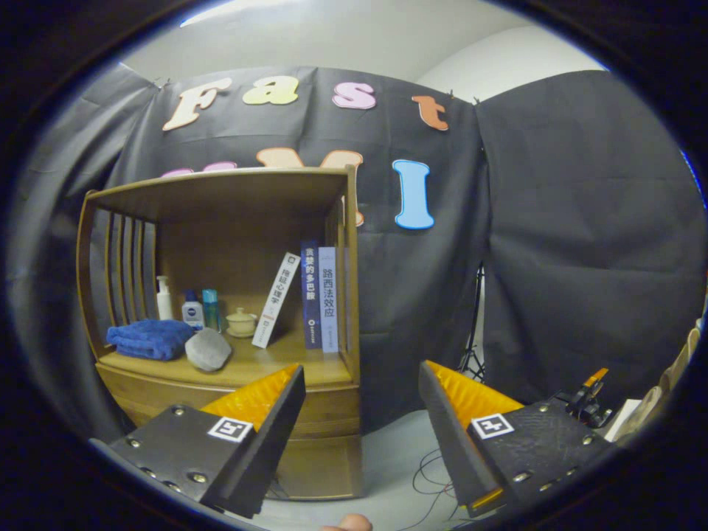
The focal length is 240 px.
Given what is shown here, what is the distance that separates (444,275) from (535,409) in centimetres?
87.7

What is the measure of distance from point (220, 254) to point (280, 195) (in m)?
0.331

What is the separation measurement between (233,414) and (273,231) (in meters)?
0.661

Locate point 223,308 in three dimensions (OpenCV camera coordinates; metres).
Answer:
(-0.398, 0.145, 0.647)

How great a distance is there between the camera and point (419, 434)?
2.623 feet

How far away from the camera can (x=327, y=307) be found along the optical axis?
47.4 centimetres

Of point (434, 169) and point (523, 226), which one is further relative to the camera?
point (434, 169)

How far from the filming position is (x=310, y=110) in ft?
2.557

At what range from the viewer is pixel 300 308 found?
2.195ft

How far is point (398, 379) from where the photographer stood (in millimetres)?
884

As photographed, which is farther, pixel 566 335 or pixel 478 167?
pixel 478 167

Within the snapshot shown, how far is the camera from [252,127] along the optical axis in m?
0.713

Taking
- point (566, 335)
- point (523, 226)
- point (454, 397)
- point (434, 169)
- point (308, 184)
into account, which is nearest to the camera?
point (454, 397)

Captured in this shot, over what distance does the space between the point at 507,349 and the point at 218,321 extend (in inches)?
44.56

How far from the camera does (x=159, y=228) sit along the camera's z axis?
58.2 cm

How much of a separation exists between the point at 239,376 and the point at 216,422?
360mm

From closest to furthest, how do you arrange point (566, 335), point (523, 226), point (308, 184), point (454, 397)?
1. point (454, 397)
2. point (308, 184)
3. point (566, 335)
4. point (523, 226)

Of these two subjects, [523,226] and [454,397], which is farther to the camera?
[523,226]

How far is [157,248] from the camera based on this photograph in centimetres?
57.9

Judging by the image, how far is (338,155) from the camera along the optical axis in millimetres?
811

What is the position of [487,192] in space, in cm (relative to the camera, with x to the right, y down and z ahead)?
(61.6, -40.0, 95.5)

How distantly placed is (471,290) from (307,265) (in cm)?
79.0

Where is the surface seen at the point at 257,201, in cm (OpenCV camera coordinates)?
(-21.5, -16.3, 48.9)
